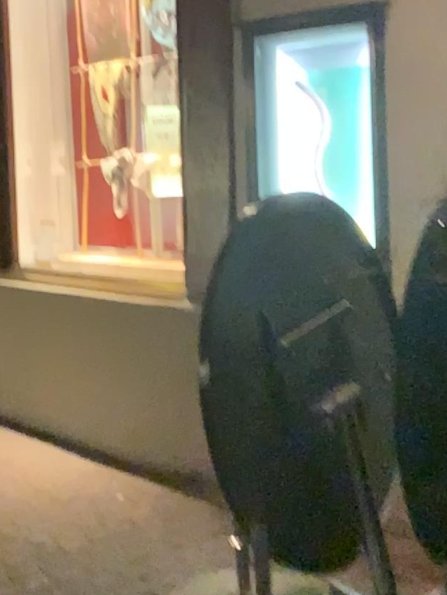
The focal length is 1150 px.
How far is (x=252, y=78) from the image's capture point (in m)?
4.37

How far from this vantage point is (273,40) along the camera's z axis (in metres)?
4.25

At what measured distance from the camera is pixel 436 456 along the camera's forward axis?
2.96 m

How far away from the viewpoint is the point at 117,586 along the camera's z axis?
147 inches

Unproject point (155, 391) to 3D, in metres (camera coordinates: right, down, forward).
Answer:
(-0.29, 0.39, 4.84)

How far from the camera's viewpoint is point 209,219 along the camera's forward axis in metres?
4.53

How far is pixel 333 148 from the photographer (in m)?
4.14

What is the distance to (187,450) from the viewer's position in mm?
4721

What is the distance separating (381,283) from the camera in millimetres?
3628

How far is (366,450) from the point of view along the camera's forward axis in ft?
11.1
